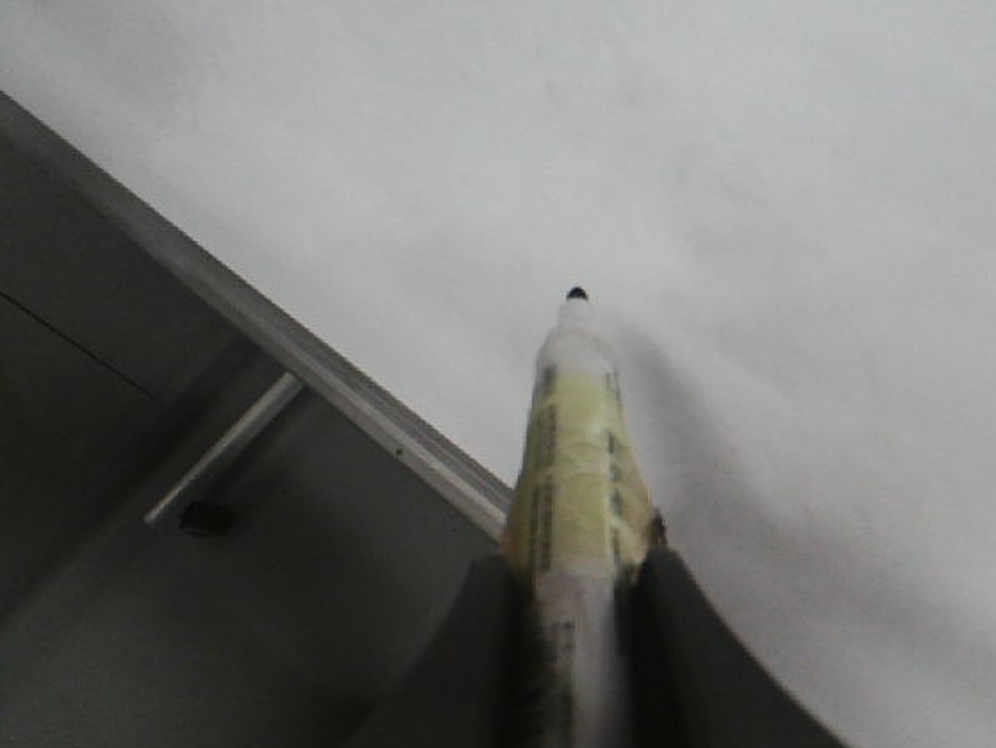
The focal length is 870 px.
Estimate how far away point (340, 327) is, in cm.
30.6
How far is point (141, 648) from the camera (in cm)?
116.9
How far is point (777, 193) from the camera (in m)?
0.195
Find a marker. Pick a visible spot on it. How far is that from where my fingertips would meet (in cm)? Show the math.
Where the fingertips would meet: pixel (583, 622), depth ≈ 11.7 cm
Marker: pixel (581, 527), depth ≈ 11.7 cm
Ahead = object depth − fingertip depth = 11.7 − 11.7 = 0.0 cm
Right of the fingertips ≈ 0.0 cm
Down from the fingertips ≈ -1.3 cm
Total distance = √(ahead² + right² + down²) = √(0.0² + 0.0² + (-1.3)²) = 1.3 cm
